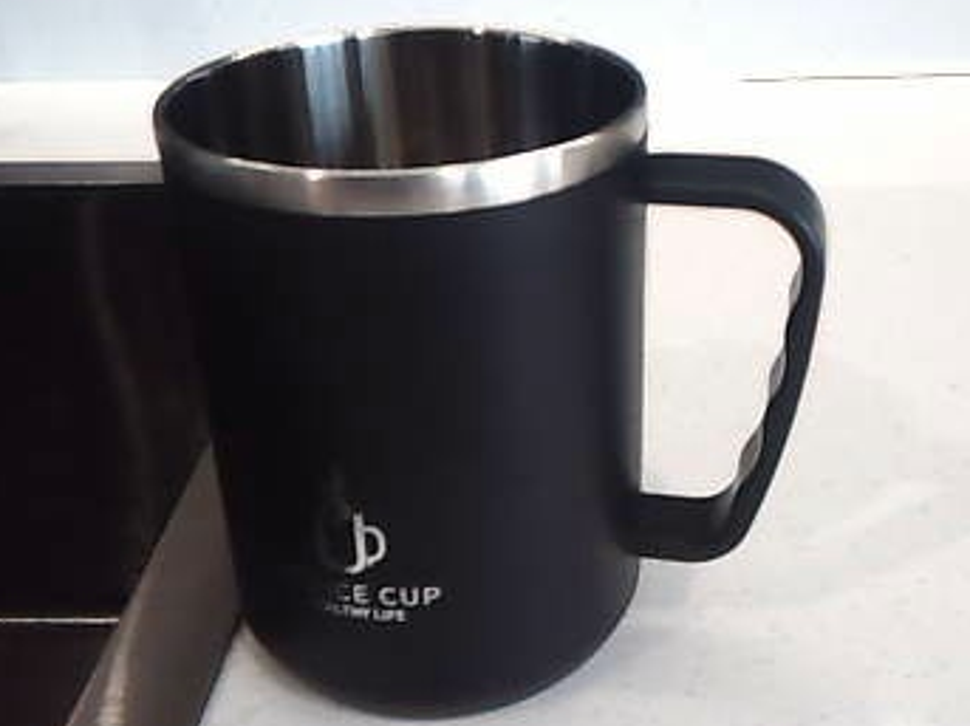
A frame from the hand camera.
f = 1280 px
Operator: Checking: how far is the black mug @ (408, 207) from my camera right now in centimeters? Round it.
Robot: 18 cm.
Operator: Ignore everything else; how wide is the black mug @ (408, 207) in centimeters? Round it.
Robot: 10 cm.
